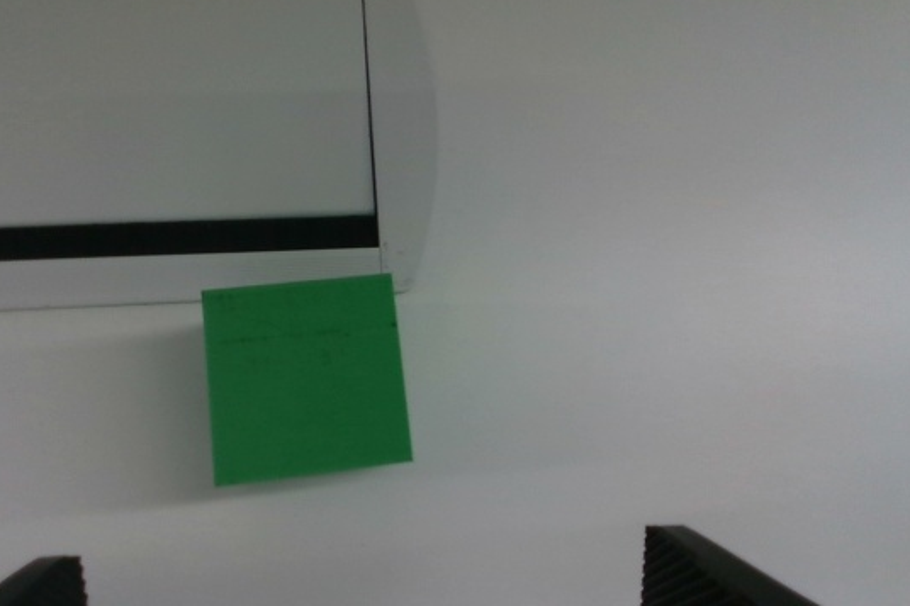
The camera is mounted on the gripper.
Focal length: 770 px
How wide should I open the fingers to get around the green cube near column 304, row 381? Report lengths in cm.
I'd estimate 5.1 centimetres.

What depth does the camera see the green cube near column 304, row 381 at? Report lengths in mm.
It's about 206 millimetres away.

